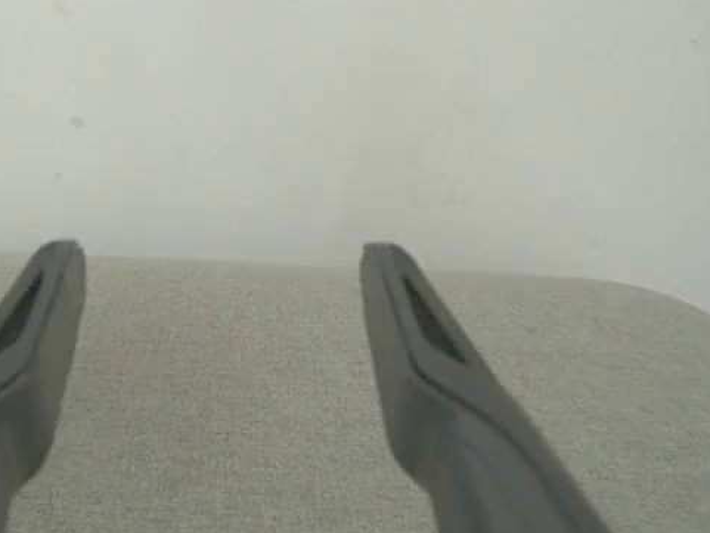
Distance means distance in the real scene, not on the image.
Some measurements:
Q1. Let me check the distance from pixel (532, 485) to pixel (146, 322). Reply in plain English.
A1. The distance of pixel (532, 485) from pixel (146, 322) is about 0.337 meters.

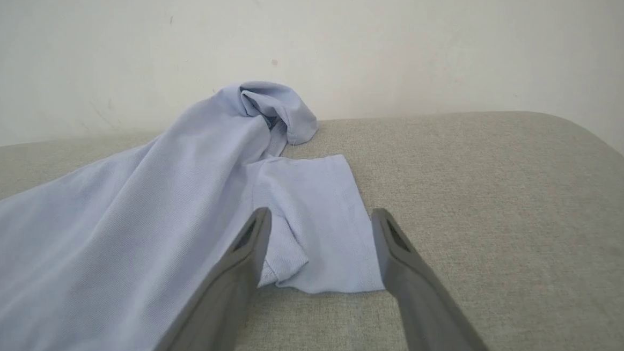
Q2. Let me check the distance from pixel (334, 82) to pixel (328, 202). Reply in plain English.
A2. The distance of pixel (334, 82) from pixel (328, 202) is about 0.325 meters.

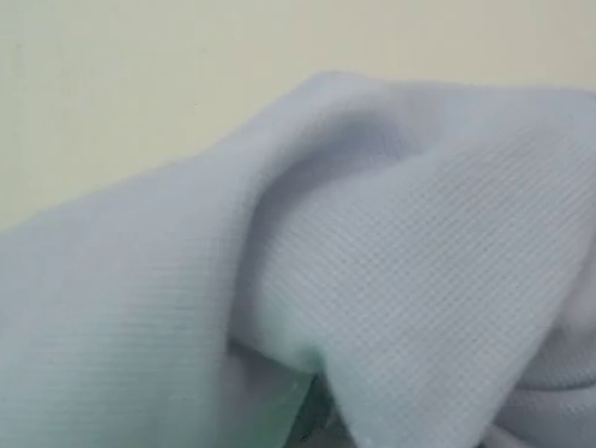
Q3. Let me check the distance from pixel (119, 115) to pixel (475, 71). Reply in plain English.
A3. The distance of pixel (119, 115) from pixel (475, 71) is about 0.261 meters.

